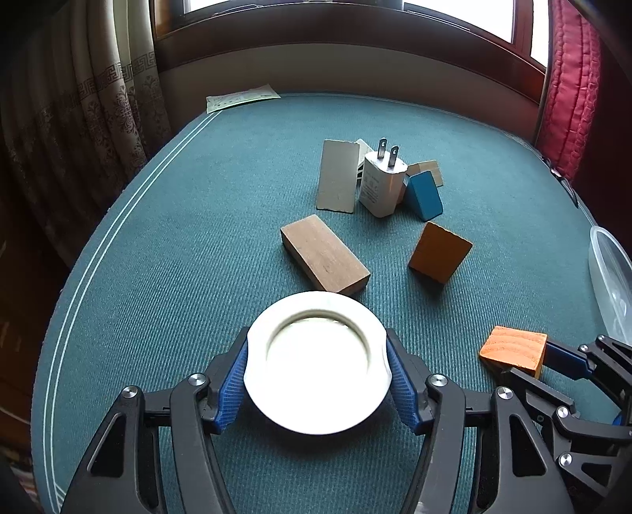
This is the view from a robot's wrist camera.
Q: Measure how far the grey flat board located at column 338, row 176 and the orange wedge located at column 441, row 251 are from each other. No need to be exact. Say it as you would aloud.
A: Ninety-eight millimetres.
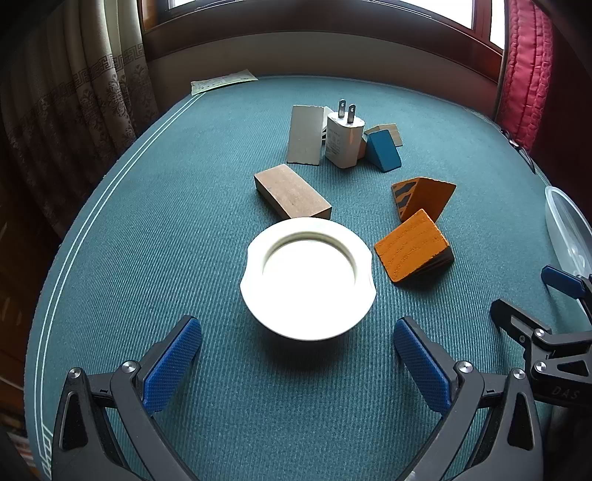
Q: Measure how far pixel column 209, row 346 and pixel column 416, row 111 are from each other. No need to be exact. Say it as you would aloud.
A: Four hundred thirty-nine millimetres.
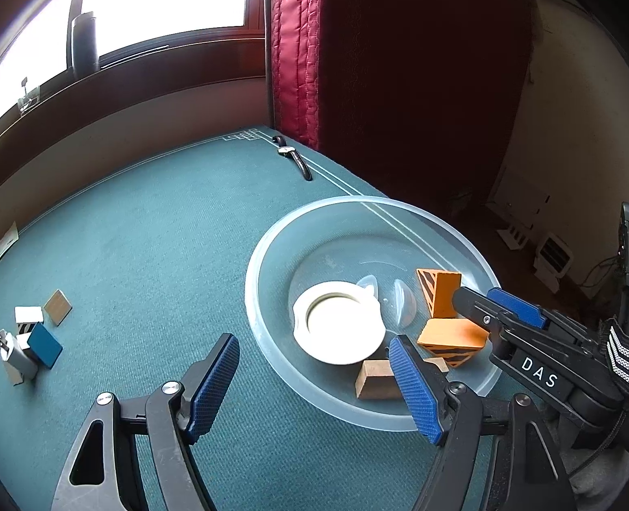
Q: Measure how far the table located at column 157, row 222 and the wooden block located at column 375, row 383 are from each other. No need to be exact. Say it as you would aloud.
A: Two hundred ninety-three millimetres.
